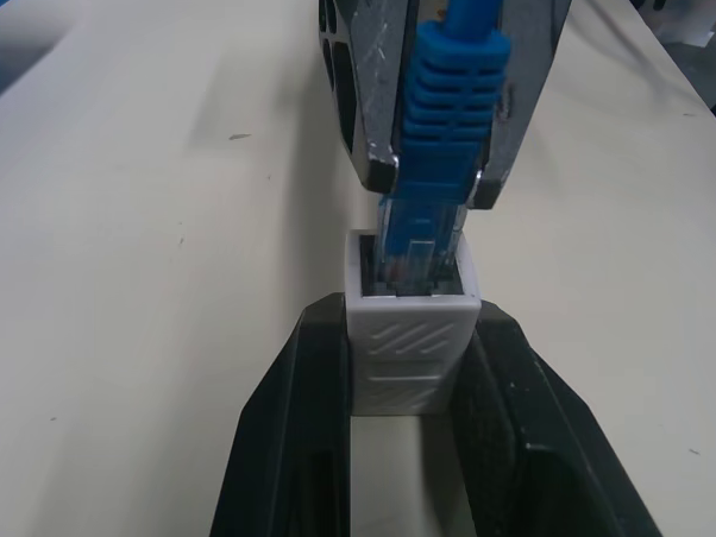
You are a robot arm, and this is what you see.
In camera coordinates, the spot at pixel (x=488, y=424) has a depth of 6.7cm.
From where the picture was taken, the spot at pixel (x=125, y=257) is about 11.6cm away.
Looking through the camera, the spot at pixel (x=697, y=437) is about 9.3cm away.
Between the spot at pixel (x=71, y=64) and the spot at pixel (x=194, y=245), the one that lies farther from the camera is the spot at pixel (x=71, y=64).
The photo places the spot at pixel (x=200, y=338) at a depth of 10.2cm.
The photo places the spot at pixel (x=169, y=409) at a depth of 9.2cm.
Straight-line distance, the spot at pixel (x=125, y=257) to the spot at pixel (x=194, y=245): 1.7cm.
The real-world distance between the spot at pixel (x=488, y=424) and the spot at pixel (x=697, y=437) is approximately 5.7cm.
